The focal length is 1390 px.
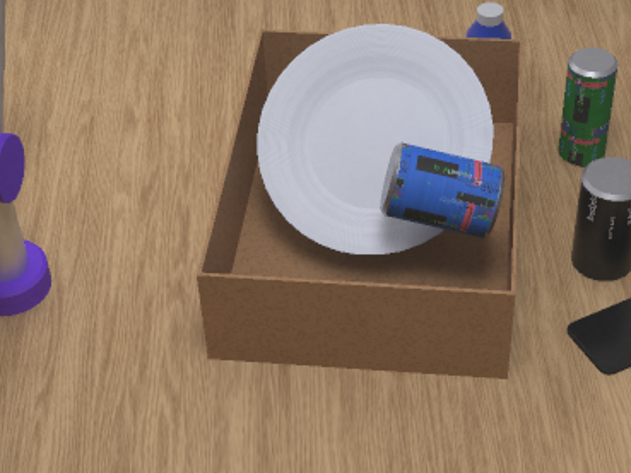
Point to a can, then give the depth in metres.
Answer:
(587,106), 1.527 metres

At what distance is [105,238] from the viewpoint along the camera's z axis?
1536 mm

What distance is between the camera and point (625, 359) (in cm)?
136.8

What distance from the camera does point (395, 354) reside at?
53.57 inches

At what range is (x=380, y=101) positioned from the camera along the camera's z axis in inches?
58.39

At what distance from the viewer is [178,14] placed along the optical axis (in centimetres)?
184.3

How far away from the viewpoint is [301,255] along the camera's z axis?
1500 millimetres

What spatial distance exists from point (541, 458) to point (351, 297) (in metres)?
0.233

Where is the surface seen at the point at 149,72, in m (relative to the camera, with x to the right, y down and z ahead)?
(-0.208, -0.206, 1.753)

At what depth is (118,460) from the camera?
131.1 centimetres

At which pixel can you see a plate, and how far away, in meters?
(358,128), 1.482 meters

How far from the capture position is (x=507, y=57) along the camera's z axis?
1.584 m

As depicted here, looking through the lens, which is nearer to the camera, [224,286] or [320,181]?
[224,286]

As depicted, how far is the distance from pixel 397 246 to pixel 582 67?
289 mm

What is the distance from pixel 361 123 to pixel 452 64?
114mm

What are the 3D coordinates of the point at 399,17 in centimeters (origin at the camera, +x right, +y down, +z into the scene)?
(10.9, -28.4, 181.8)

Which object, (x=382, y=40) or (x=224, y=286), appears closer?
(x=224, y=286)

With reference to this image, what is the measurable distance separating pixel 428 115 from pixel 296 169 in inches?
5.92
